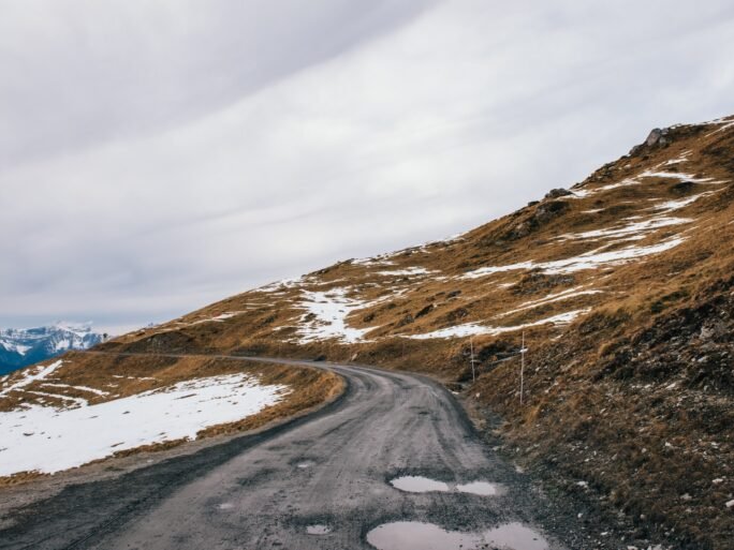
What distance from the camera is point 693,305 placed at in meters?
16.0

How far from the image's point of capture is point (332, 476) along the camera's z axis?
12.7 metres

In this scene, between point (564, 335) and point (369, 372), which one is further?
point (369, 372)

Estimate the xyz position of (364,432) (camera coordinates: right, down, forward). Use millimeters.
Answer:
(-110, 6724, 18516)

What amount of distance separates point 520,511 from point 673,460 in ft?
11.6

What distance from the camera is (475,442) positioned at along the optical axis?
54.4 ft

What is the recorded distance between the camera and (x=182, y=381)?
66.4 metres

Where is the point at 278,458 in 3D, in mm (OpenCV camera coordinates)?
(-3033, 6308, 15003)

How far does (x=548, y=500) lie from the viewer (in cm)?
1040

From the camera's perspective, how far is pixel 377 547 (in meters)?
8.41

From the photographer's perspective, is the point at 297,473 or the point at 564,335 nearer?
the point at 297,473

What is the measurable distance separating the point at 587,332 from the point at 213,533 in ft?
66.3

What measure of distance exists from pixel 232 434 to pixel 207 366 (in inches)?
2270

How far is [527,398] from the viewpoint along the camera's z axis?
66.9 ft

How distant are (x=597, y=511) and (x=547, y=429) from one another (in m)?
5.94

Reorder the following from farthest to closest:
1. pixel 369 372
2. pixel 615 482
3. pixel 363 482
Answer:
pixel 369 372
pixel 363 482
pixel 615 482

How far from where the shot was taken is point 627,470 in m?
10.1

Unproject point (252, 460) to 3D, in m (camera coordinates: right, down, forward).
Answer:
(-3.86, 6.29, 14.80)

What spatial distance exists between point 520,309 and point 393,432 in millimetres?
36493

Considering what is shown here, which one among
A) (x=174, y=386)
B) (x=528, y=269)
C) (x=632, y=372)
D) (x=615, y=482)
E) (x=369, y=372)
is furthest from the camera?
(x=528, y=269)

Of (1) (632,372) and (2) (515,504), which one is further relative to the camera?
(1) (632,372)

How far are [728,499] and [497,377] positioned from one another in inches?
800

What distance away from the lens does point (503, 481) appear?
469 inches
